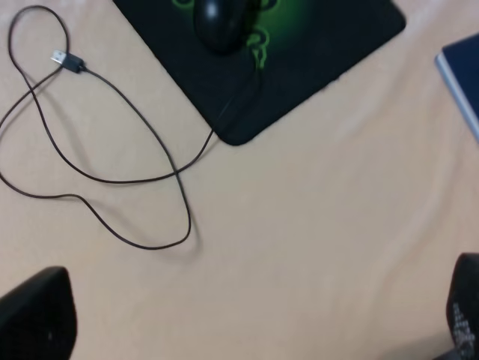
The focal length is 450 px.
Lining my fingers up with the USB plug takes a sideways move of 17.4 centimeters to the left.
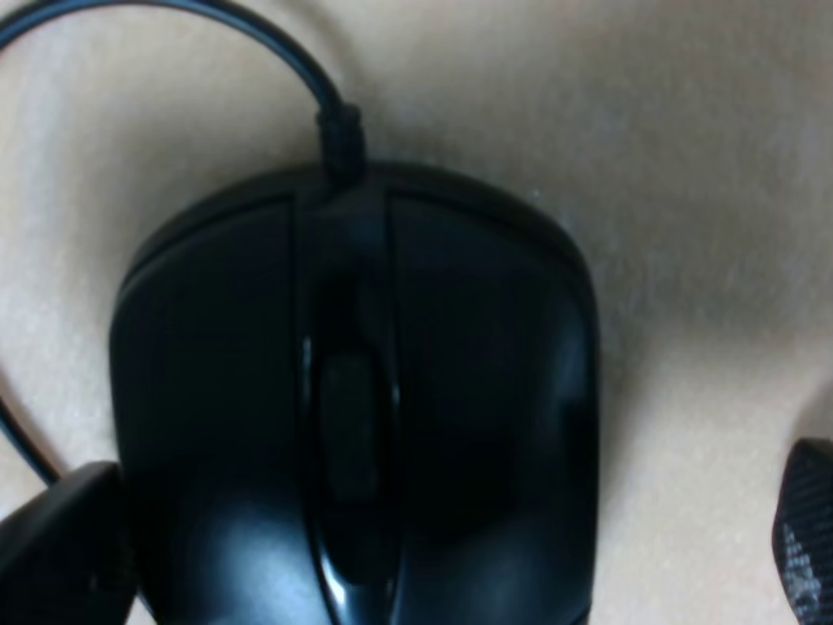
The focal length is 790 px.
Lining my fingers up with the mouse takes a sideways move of 1.2 centimeters to the left.
